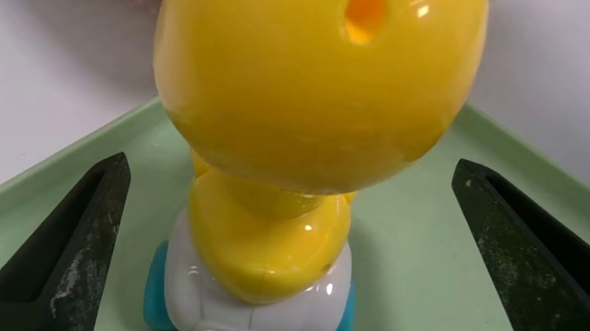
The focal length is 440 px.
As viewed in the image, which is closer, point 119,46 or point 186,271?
point 186,271

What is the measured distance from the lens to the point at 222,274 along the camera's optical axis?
0.10m

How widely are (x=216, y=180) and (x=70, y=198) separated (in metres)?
0.03

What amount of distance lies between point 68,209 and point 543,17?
0.919 ft

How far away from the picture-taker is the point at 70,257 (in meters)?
0.08

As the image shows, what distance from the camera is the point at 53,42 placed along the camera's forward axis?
0.20m

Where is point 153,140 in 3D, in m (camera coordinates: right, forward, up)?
(-0.056, 0.169, 0.010)

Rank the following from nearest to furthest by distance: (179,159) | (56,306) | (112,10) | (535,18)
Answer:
(56,306) < (179,159) < (112,10) < (535,18)

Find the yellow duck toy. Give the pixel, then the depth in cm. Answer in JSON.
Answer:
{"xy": [270, 242], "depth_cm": 9.5}

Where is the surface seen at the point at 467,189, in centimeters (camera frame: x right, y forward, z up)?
(4.5, 11.8, -0.6)

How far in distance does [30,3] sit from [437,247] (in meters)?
0.22

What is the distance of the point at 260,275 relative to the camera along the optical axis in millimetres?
93

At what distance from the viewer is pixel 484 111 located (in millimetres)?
212

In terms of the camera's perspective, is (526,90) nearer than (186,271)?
No

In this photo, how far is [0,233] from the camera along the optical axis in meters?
0.14

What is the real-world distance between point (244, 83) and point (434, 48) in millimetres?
23

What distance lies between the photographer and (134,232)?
144mm

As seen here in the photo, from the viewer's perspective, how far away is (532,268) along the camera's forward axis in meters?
0.09
